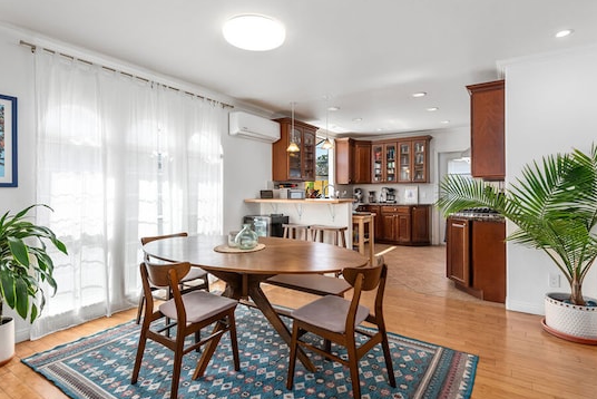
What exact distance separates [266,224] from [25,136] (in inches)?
107

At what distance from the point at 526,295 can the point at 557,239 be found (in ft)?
2.70

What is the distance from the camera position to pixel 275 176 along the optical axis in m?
5.24

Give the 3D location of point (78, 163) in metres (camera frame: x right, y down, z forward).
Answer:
(-1.89, -0.31, 2.81)

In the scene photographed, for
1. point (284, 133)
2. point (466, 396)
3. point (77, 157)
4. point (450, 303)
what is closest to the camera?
point (466, 396)

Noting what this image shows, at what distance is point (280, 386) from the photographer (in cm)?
193

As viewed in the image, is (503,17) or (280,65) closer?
(503,17)

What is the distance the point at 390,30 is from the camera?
251 centimetres

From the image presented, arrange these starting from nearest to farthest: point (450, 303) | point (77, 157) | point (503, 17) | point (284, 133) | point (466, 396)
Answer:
point (466, 396) < point (503, 17) < point (77, 157) < point (450, 303) < point (284, 133)

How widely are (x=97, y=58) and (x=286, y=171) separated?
9.35 feet

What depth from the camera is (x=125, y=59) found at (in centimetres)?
305

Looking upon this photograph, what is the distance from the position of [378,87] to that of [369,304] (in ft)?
8.22

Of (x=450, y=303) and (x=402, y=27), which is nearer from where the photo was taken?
(x=402, y=27)

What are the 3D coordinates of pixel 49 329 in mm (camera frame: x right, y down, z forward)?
(-2033, 1058, 2688)

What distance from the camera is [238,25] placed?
2222 millimetres

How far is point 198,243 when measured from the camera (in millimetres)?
2726

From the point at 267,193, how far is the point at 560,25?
12.1 feet

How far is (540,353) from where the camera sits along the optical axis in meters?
2.32

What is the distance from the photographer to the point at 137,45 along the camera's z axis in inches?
108

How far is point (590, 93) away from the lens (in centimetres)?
279

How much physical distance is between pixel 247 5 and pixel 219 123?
2.19m

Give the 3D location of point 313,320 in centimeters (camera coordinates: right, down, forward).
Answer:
(8, 67, 183)

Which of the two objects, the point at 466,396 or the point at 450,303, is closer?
the point at 466,396
